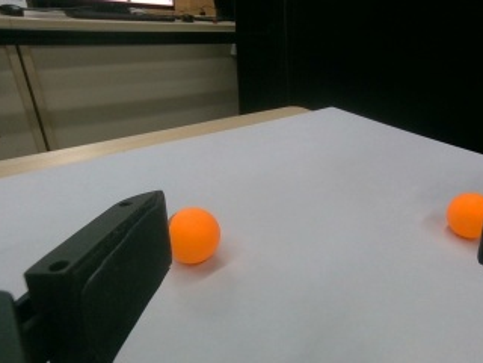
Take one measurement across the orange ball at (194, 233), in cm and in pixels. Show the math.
True size ≈ 3.8 cm
Edge pixels: (194, 207), (194, 262)
Apparent size = 262 − 207 = 55 px
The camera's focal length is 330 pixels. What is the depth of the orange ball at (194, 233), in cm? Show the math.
Depth = focal length × true size / apparent size = 330 × 3.8 / 55 = 22.8 cm
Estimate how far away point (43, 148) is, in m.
1.284
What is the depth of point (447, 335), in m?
0.205
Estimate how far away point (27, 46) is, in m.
1.110
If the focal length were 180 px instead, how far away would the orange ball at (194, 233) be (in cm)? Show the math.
Depth = focal length × true size / apparent size = 180 × 3.8 / 55 = 12.4 cm
